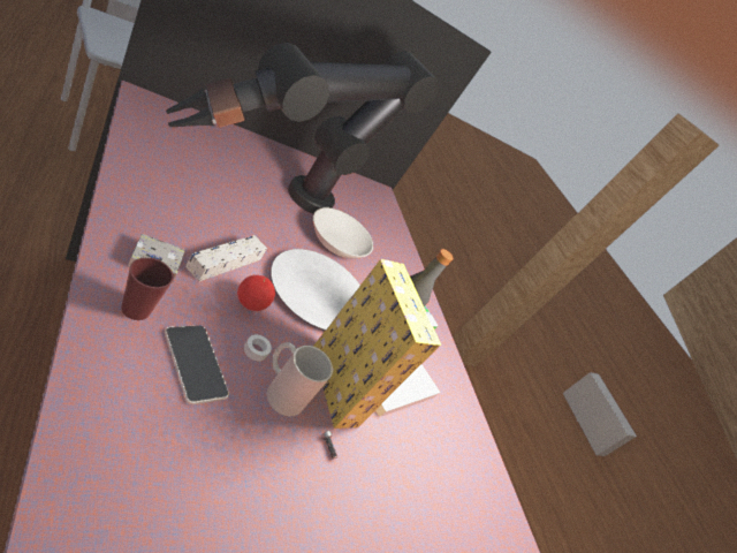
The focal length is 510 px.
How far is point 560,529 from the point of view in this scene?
222.0 centimetres

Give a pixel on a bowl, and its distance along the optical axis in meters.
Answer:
(342, 234), 1.478 meters

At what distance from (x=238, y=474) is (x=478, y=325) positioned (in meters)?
1.92

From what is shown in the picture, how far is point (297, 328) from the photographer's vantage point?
112.1cm

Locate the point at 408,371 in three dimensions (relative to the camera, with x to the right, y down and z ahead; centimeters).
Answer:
(7.0, 16.7, 90.5)

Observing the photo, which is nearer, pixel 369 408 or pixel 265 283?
pixel 369 408

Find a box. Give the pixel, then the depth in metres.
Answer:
(225, 257), 1.093 metres

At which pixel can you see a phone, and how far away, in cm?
(196,364), 91.0 cm

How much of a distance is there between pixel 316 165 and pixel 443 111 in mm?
543

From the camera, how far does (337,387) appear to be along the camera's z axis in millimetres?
998

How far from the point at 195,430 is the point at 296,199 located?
30.88 inches

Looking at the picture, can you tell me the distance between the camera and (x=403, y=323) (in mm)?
870

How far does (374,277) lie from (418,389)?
336 mm

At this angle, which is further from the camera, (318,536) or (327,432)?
(327,432)

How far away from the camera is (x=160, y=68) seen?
1428 mm

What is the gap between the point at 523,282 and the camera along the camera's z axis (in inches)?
94.57

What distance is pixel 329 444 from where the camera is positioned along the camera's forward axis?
94.0cm

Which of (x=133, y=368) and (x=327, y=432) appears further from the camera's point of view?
(x=327, y=432)

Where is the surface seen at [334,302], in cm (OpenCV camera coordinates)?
(-8.2, 6.3, 124.7)

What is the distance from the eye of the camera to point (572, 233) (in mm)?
2234
